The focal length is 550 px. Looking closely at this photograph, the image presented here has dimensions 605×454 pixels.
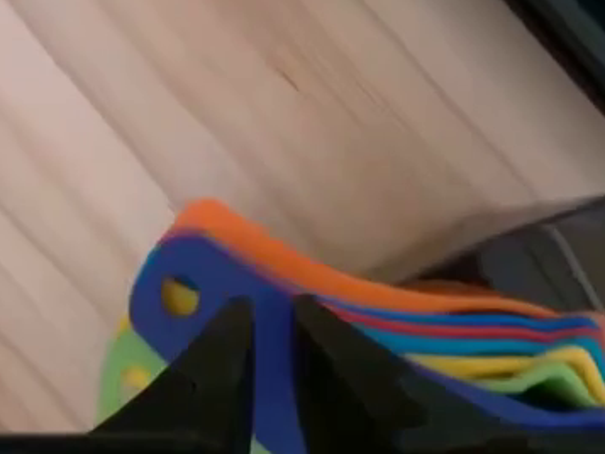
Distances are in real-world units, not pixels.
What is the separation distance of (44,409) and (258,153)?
0.14 m

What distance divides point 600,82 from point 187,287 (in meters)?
0.16

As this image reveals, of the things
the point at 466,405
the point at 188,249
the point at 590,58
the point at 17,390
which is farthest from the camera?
the point at 17,390

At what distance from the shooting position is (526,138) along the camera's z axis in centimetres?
20.2

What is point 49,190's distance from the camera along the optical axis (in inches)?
8.11

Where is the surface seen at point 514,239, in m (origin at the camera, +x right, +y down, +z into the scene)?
(0.073, 0.004, 0.205)

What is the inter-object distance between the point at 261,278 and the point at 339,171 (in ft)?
0.31

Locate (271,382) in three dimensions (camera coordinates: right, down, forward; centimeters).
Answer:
(-0.7, 3.2, 11.2)

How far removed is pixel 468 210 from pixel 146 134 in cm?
12.1

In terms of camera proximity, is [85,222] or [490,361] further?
[85,222]

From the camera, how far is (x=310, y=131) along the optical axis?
0.20m

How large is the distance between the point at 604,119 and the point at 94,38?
0.608 ft

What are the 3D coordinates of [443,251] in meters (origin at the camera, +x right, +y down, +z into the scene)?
(0.049, 0.009, 0.205)

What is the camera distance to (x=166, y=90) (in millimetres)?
203

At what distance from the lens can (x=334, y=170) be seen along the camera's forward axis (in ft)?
0.67

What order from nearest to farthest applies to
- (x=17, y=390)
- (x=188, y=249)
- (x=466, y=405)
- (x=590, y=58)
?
(x=466, y=405) < (x=188, y=249) < (x=590, y=58) < (x=17, y=390)

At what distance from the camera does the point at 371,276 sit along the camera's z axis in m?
0.20

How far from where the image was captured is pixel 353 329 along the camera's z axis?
9.1 cm

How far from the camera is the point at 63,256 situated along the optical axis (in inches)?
8.17

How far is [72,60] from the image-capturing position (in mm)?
203

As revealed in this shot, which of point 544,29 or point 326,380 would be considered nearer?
point 326,380

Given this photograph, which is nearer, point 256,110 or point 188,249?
point 188,249
